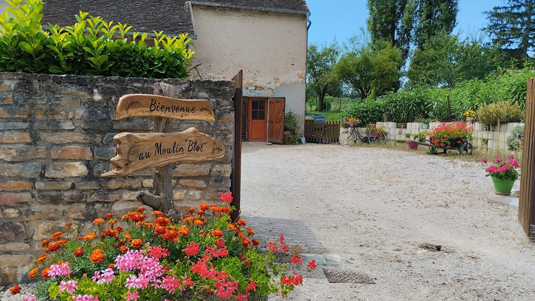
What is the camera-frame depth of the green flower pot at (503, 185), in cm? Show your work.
Opposite edges: (492, 180), (515, 180)
Actual size parallel to the image plane: about 36.0 cm
Apparent size = 515 - 492 = 23 px
Focal length: about 380 px
Distance = focal length * actual size / apparent size = 380 * 36.0 / 23 = 594.8 cm
